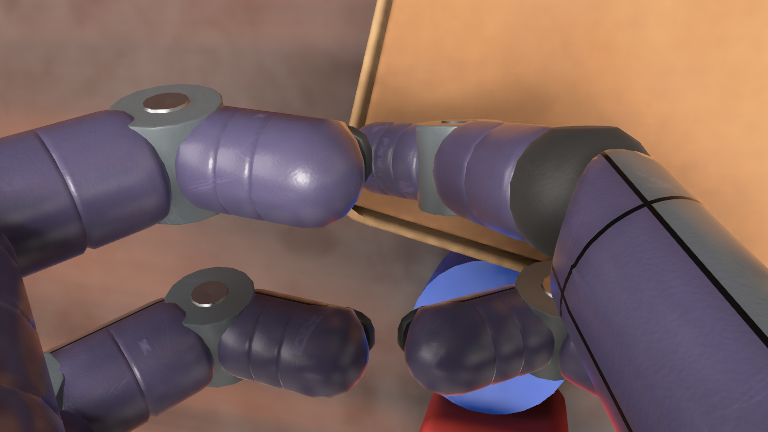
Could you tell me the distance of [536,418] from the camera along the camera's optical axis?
0.639 feet

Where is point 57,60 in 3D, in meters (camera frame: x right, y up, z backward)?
(-0.144, 0.069, -0.255)

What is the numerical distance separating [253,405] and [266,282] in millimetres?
60

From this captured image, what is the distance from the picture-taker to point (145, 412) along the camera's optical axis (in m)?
0.114

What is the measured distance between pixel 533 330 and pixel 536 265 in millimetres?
18

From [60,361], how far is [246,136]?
0.058 metres

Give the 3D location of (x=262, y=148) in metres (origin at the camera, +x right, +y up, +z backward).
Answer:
(-0.019, 0.011, -0.092)

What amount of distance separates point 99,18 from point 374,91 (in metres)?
0.155

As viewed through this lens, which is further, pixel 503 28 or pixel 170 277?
pixel 170 277

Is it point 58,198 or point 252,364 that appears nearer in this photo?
point 58,198

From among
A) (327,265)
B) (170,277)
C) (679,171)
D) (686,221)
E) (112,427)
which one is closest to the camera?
(686,221)

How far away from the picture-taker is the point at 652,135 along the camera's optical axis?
0.143 meters

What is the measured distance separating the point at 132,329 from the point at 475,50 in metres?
0.105

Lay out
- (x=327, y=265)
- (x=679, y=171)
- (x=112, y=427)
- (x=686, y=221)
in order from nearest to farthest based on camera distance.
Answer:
(x=686, y=221) → (x=112, y=427) → (x=679, y=171) → (x=327, y=265)

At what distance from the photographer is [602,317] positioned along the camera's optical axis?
0.210 ft

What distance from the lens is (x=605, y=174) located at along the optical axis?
7.7 centimetres

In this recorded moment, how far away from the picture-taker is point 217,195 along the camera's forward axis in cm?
9.7

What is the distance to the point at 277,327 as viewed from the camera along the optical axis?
0.389ft

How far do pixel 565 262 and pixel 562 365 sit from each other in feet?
0.187

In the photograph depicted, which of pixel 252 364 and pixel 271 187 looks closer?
pixel 271 187

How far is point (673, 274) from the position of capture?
0.060 meters

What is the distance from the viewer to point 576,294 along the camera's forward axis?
70mm

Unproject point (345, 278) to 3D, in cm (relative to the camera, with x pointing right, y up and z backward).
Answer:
(-1.6, -2.6, -23.9)
